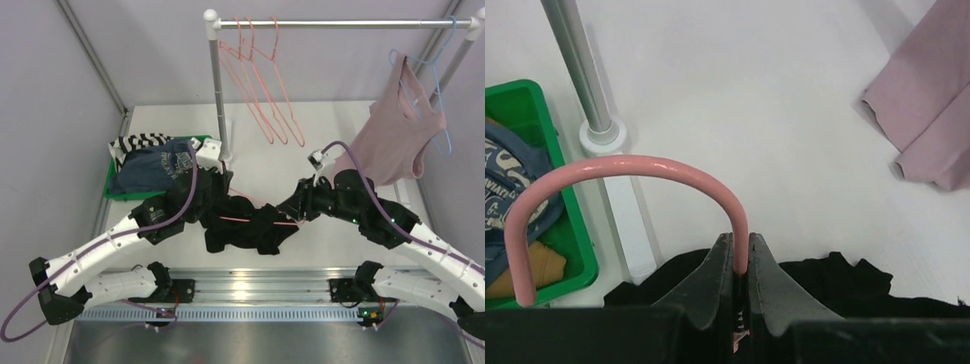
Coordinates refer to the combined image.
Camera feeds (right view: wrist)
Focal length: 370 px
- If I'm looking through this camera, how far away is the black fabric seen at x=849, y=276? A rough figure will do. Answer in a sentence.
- It's 390 millimeters away.
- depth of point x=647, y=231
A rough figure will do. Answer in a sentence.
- It's 429 millimeters away.
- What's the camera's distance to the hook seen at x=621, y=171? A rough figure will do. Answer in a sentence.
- Its depth is about 92 millimeters.
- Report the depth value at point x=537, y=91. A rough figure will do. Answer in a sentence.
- The depth is 421 millimeters.
